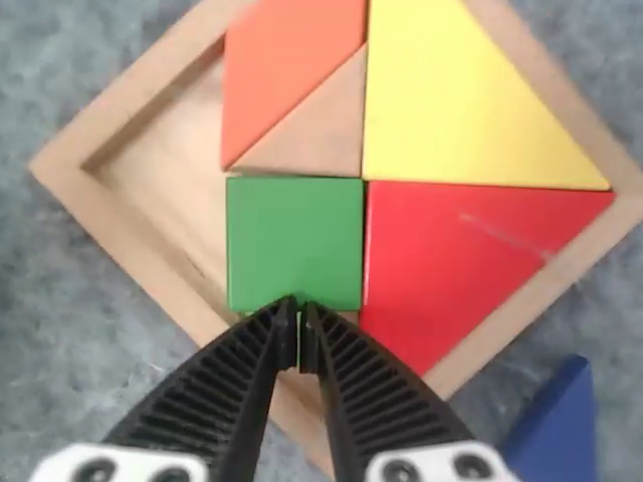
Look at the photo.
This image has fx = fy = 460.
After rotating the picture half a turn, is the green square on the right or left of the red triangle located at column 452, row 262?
right

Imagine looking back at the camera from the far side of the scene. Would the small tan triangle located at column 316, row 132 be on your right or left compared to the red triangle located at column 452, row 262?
right

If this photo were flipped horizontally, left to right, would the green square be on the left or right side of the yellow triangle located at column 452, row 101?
right

